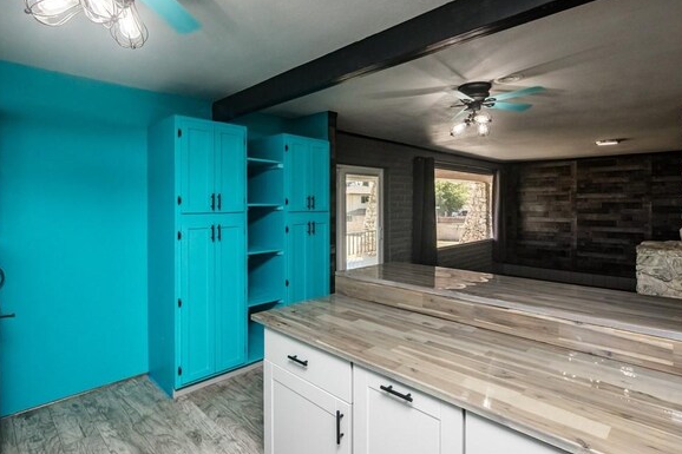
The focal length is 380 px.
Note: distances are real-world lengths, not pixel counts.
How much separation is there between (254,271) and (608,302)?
279 cm

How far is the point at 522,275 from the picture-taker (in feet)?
27.3

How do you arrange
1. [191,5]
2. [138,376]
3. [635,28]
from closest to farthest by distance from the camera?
1. [191,5]
2. [635,28]
3. [138,376]

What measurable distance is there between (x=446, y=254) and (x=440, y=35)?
553cm

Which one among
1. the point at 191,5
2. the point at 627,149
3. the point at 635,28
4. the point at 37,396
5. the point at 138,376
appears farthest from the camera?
the point at 627,149

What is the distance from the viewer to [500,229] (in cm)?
844

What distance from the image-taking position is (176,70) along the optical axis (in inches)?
99.5

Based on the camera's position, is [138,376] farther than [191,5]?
Yes

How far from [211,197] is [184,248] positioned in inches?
17.1

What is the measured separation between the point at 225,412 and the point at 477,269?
6527mm

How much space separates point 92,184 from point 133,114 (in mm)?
629

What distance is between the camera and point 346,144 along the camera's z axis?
4.59 meters

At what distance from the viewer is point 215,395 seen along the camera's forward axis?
279 cm

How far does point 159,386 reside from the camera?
9.47 feet

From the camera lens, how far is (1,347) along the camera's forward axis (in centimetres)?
238

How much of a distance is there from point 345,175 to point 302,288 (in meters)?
1.66

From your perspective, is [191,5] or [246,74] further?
[246,74]

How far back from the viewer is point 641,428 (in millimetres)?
992

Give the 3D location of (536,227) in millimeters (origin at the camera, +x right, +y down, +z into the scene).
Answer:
(4306, 0, 8446)

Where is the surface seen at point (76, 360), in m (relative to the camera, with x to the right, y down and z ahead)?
(-1.96, 0.99, 2.71)

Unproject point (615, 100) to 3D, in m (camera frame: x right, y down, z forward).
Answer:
(2.52, -1.16, 3.53)

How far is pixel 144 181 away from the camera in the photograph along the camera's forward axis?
2976 millimetres

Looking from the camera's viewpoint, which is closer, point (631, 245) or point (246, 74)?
point (246, 74)
